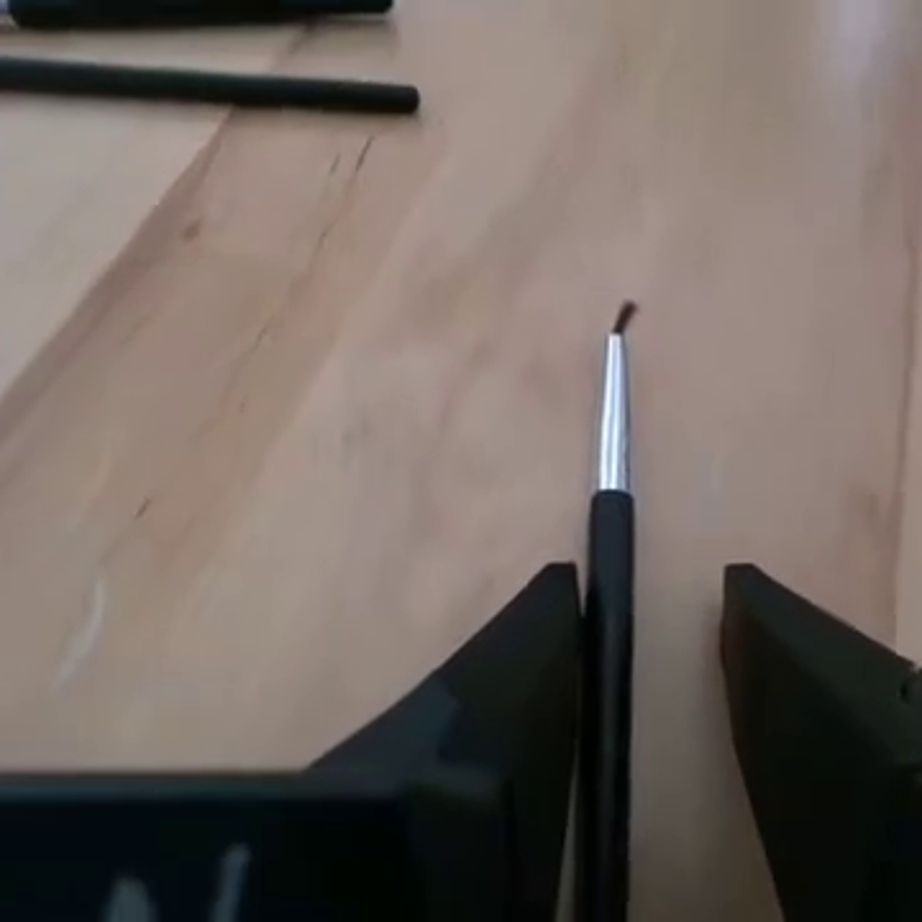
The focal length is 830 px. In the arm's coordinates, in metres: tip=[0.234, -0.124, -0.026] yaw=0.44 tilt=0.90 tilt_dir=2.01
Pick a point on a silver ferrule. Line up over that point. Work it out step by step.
Silver ferrule: at (615, 411)
Going straight down, the gripper lands at: (652, 613)
Gap right in the image ≈ -0.005 m
Gap up in the image ≈ 0.021 m
Image right, in the arm's axes = (cos(yaw), sin(yaw)) = (cos(0.44), sin(0.44)) = (0.905, 0.426)
Image up, in the arm's axes = (-sin(yaw), cos(yaw)) = (-0.426, 0.905)
Move = gap right * image right + gap up * image up = -0.005 * (0.905, 0.426) + 0.021 * (-0.426, 0.905) = (-0.013, 0.017) m
Goal = tip + move = (0.234, -0.124) + (-0.013, 0.017) = (0.221, -0.107) m
Distance to move = sqrt((-0.013)^2 + 0.017^2) = 0.021 m
Lined up before the move (within 0.02 m)? 0.021 >= 0.02, so no
